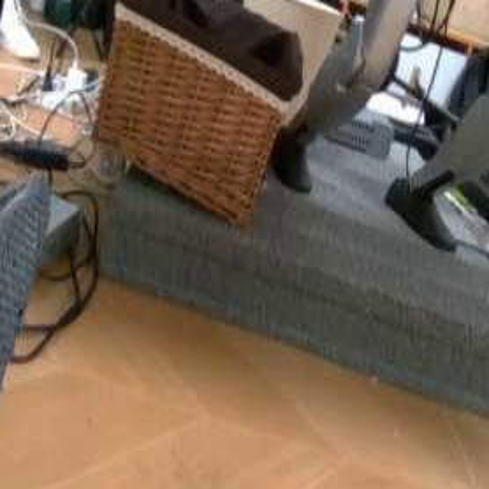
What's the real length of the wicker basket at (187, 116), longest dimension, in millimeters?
About 285 mm.
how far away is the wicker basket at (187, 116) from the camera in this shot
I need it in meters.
About 0.931 m.
